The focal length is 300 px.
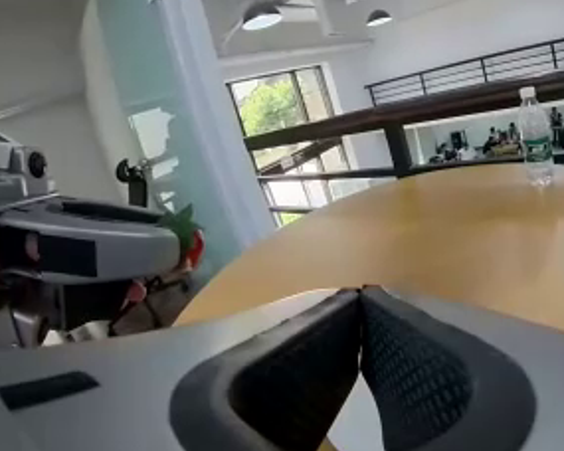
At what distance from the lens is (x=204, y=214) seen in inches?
63.59

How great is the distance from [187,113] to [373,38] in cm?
645.9

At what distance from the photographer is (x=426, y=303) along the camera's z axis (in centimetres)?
9.3

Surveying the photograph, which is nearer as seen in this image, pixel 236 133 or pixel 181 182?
pixel 236 133

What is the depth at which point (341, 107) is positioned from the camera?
19.933 feet

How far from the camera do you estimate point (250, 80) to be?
523.8 centimetres

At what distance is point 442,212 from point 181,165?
131.9 centimetres

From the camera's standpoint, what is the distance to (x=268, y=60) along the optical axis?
484.8cm

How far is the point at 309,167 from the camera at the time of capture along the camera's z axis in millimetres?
6007

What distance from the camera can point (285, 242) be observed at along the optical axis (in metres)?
0.828

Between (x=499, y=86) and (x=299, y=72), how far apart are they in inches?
232.50

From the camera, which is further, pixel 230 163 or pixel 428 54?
pixel 428 54

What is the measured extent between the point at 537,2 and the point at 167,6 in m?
6.533

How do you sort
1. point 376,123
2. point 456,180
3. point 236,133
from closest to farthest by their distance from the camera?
point 456,180 < point 376,123 < point 236,133

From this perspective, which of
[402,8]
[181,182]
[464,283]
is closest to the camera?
[464,283]

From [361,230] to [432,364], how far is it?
67.1cm

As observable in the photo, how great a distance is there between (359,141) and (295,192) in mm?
1678

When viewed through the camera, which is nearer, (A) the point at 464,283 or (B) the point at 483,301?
(B) the point at 483,301

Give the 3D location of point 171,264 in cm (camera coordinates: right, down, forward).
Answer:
(-6.5, 2.4, 18.4)

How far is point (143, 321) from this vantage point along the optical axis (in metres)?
2.284

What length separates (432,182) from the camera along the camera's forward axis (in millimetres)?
780

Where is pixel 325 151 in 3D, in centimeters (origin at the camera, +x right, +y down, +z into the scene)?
(84.4, -147.1, 585.8)

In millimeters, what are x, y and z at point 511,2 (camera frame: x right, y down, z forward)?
(4361, -4203, 3542)
